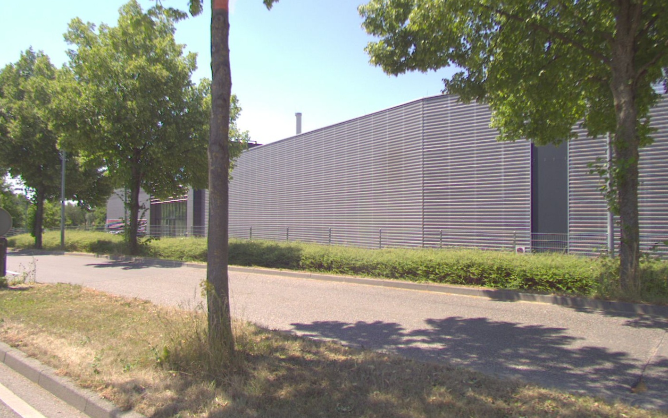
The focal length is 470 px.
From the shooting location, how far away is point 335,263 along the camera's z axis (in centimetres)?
1605

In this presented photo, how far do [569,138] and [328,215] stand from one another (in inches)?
774

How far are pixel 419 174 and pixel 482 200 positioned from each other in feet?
11.2

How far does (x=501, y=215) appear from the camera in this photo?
2055cm

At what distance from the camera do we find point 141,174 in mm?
18090

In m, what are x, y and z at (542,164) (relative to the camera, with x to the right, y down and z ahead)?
(8.57, -1.78, 19.67)

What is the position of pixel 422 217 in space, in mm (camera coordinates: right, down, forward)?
(4312, 375, 22982)

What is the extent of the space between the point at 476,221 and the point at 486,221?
1.38 ft

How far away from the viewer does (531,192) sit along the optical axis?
19785 mm

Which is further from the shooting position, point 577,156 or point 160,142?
point 577,156

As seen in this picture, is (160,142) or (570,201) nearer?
(160,142)

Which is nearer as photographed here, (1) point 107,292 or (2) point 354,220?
(1) point 107,292

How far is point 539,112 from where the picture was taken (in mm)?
9767

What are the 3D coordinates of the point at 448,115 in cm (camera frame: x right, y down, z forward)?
(537, -428, 2224)

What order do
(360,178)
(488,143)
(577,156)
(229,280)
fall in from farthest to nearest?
1. (360,178)
2. (488,143)
3. (577,156)
4. (229,280)

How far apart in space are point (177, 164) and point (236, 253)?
14.2 feet

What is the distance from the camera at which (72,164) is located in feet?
74.9

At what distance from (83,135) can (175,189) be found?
5832mm

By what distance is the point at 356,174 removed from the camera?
27.3 meters

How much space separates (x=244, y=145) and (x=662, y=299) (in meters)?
14.1

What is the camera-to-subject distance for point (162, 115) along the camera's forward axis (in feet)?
56.6

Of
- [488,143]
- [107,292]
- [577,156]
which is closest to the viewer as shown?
[107,292]

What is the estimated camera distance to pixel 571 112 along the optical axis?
1017 cm
